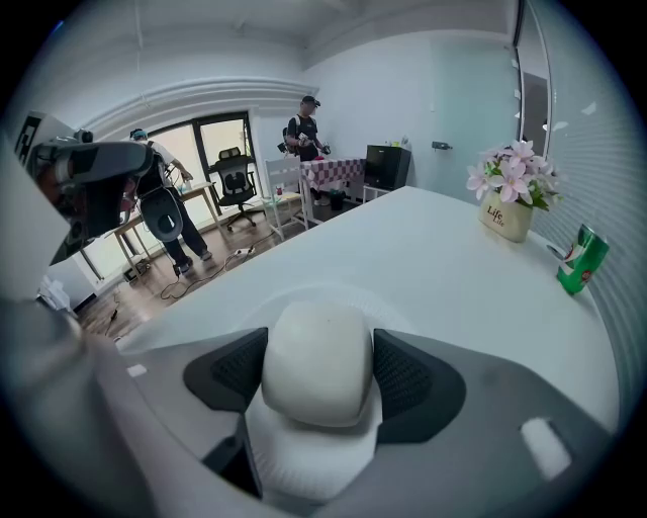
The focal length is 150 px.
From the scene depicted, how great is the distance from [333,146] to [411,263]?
9.522ft

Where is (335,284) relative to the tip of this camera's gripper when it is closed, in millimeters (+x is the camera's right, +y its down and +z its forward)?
(20, -22, 49)

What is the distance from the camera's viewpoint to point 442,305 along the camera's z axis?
123mm

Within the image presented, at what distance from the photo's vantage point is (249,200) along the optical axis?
272.7 cm

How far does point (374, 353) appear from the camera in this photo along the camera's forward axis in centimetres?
7.7

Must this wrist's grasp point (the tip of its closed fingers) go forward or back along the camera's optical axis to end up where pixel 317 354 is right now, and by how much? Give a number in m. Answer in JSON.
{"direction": "back", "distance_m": 0.038}

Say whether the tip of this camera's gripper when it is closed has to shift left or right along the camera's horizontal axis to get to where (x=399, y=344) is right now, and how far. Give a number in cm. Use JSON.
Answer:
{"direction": "right", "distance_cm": 4.7}

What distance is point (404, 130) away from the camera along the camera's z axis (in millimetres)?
1450

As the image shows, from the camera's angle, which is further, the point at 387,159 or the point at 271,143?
the point at 271,143

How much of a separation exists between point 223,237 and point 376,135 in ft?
8.56

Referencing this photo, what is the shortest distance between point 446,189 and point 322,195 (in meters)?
2.05

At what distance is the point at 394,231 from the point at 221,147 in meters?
3.19

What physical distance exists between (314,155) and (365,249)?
2.31m

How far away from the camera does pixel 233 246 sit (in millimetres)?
1740

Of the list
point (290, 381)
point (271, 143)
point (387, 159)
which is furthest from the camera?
point (271, 143)

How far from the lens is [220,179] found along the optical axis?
6.618 feet

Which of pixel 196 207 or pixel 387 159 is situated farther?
pixel 196 207

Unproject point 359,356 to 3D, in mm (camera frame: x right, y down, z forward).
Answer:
(19, 54, 70)

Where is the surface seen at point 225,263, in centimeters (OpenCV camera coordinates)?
(-105.1, 9.1, 148.3)

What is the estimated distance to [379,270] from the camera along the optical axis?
169 mm

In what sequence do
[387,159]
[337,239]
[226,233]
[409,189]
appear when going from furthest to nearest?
[226,233] → [387,159] → [409,189] → [337,239]

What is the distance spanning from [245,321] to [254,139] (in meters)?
3.23

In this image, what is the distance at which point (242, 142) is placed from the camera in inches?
89.04

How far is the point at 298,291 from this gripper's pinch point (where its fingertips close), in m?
0.05

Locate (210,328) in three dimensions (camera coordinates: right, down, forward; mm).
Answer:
(-106, 69, 116)

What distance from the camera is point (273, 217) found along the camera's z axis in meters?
2.31

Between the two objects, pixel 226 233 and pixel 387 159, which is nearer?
pixel 387 159
